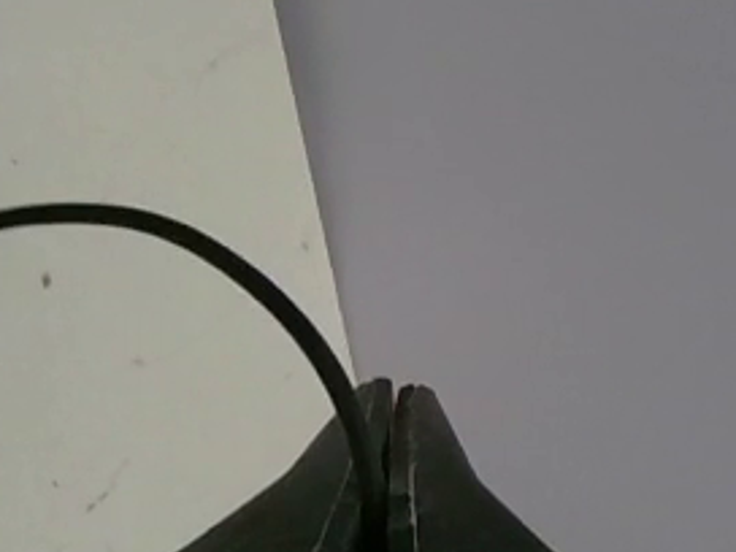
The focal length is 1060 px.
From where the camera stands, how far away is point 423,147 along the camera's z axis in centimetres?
63.3

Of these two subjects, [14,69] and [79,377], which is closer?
[14,69]

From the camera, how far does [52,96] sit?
486 millimetres

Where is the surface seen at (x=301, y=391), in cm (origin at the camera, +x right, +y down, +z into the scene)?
(-4.1, 7.2, 66.6)

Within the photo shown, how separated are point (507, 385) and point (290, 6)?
0.885 feet

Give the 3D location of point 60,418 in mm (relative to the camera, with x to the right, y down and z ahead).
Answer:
(-141, 66, 497)

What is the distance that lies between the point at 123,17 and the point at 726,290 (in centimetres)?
34.8

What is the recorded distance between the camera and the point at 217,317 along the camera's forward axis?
593mm

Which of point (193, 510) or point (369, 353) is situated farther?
point (369, 353)

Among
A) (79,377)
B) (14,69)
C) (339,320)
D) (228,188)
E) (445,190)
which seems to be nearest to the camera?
(14,69)

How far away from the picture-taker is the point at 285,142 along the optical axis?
63.9 cm

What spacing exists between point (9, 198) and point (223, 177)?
145mm

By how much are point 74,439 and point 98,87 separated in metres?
0.166

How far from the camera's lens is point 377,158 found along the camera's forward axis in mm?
651

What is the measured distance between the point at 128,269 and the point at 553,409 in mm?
284

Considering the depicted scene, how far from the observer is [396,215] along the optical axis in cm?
66.2

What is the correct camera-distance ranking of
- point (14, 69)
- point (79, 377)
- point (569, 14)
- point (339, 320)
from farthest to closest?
1. point (339, 320)
2. point (569, 14)
3. point (79, 377)
4. point (14, 69)

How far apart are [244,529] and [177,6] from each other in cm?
49.5

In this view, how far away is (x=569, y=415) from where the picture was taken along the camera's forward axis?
66.0cm

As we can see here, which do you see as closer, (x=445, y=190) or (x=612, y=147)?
(x=612, y=147)

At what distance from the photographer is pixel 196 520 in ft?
1.909

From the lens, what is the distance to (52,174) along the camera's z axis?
489 mm

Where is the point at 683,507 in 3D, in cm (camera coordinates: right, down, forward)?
(19.7, 14.4, 64.8)
